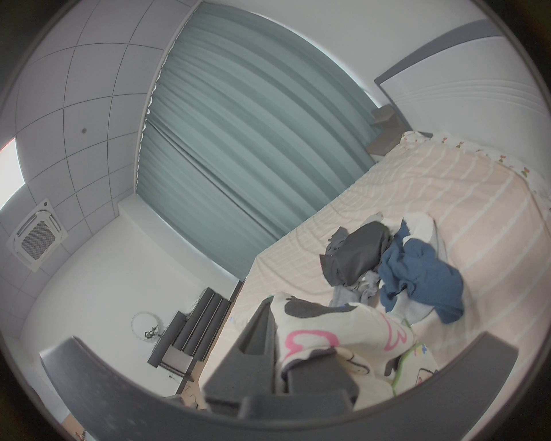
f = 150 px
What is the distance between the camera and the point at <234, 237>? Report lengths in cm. The point at <234, 237> sits about 213.9cm away.
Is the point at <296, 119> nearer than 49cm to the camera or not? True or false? False.
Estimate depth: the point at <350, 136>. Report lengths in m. That's 1.134m.
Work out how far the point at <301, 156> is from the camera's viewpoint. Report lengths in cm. Around 130.1cm.
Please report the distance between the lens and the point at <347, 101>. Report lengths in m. 0.985m from the camera.
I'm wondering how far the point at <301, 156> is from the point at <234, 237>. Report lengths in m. Somewhere around 1.455m.
